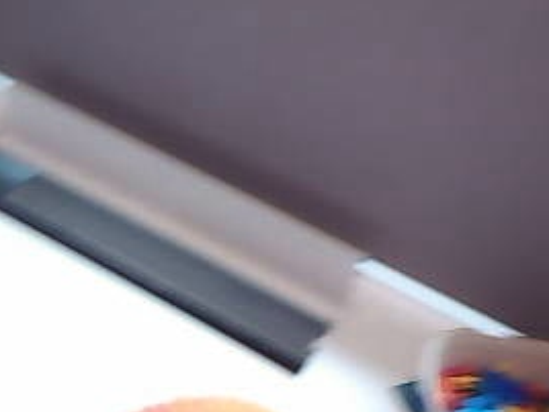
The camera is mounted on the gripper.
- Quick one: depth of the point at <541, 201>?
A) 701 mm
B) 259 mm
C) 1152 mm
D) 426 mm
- A
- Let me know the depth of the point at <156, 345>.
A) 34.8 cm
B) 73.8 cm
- B
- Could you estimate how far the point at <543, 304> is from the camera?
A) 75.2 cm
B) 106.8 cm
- A
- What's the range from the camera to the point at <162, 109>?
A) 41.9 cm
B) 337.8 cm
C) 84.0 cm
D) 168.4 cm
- C
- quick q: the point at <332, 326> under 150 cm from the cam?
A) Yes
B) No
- A
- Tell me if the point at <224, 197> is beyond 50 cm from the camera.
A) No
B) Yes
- B
